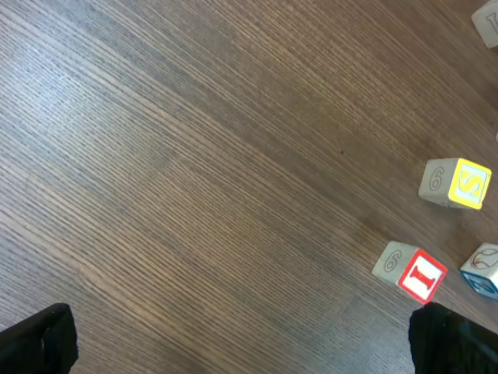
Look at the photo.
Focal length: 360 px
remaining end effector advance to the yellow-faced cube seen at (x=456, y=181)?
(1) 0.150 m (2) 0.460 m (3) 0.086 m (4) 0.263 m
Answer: (1)
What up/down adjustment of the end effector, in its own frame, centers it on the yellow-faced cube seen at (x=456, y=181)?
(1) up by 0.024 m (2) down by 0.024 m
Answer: (2)
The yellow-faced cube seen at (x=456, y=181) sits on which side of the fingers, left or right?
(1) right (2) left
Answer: (1)
